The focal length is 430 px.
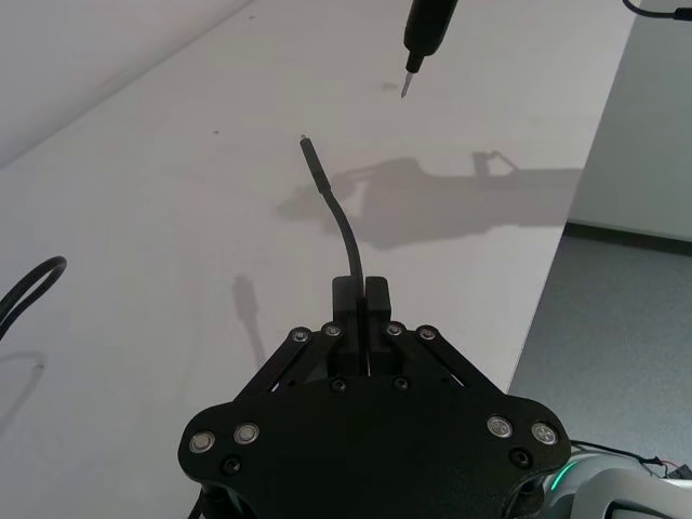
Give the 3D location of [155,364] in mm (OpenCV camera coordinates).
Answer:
(-137, 75, 306)

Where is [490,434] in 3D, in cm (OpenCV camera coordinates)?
(3.4, 4.0, 9.9)

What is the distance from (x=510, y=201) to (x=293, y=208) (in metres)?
0.189

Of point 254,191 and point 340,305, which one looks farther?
point 254,191

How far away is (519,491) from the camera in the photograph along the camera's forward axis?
8.9 centimetres

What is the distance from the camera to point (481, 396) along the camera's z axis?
108mm

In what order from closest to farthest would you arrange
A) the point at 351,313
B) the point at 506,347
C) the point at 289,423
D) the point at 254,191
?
the point at 289,423, the point at 351,313, the point at 506,347, the point at 254,191

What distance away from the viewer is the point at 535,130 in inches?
16.79

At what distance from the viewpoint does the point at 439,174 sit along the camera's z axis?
1.280 feet

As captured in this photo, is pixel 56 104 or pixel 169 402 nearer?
pixel 169 402

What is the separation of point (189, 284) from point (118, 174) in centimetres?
18.2

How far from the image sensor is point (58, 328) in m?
0.332

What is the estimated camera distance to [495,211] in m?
0.358

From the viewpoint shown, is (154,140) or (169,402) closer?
(169,402)

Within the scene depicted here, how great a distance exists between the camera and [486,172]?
1.276ft

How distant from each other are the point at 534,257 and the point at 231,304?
0.771ft

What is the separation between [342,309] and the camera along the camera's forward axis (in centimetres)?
16.1

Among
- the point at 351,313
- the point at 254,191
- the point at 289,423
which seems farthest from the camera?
the point at 254,191

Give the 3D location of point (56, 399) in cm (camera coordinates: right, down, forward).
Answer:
(-20.6, 9.9, 30.1)

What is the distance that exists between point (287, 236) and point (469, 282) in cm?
15.2

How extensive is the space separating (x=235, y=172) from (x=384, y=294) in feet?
0.994

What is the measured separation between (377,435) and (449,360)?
0.049 meters

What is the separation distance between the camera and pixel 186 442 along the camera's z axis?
3.85 inches
